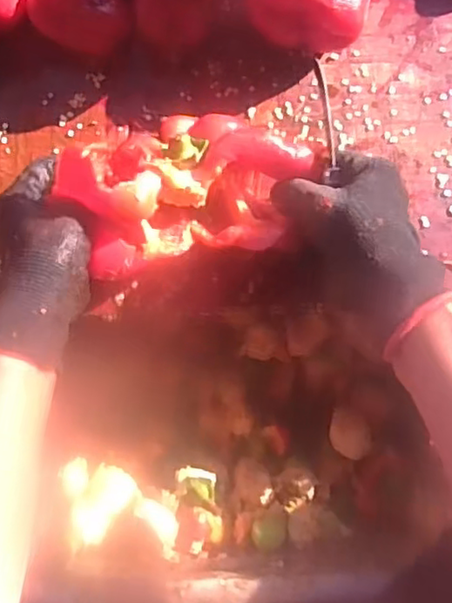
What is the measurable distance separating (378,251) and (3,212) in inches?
9.29

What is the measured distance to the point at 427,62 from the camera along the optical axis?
0.47 metres

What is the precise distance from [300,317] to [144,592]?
268mm

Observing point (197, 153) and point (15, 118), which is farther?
point (15, 118)

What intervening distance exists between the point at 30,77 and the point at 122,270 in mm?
195

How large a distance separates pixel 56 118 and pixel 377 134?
24.8 cm

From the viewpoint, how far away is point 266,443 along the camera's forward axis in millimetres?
601

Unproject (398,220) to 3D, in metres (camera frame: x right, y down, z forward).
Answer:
(0.103, -0.049, 0.374)

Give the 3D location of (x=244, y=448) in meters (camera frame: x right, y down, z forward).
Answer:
(0.016, 0.134, 0.607)

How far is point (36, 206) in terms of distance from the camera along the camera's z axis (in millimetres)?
389

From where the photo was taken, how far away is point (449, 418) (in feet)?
1.11

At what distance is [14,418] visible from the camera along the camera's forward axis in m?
0.34

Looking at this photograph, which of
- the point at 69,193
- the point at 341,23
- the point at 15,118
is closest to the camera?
the point at 69,193

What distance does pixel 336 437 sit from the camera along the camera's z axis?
22.93 inches

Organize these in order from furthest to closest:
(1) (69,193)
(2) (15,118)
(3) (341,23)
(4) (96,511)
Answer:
(4) (96,511)
(2) (15,118)
(3) (341,23)
(1) (69,193)

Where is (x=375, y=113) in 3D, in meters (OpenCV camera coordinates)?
(0.114, -0.144, 0.467)

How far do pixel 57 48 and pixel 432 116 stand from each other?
11.66 inches

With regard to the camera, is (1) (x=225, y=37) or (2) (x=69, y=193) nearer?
(2) (x=69, y=193)

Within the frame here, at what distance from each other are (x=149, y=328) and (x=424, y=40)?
0.37m

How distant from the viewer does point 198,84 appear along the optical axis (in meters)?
0.47

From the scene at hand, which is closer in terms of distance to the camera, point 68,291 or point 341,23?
point 68,291

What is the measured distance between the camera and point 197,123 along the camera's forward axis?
422mm

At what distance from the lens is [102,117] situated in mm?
467
